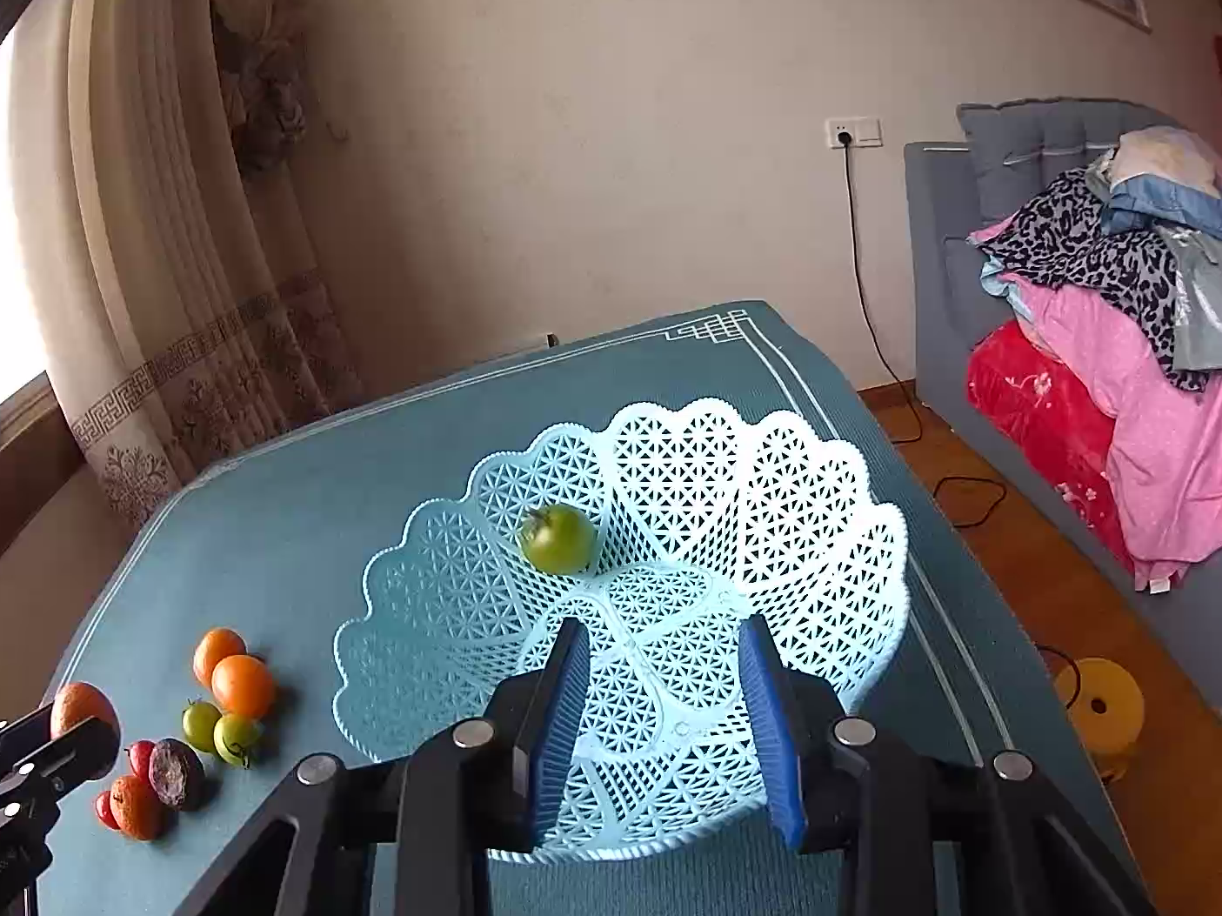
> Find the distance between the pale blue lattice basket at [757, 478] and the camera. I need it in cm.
23.8cm
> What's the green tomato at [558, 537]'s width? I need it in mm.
38mm
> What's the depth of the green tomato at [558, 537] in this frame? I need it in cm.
24.2cm
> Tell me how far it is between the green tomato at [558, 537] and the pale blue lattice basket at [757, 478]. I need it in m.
0.094m
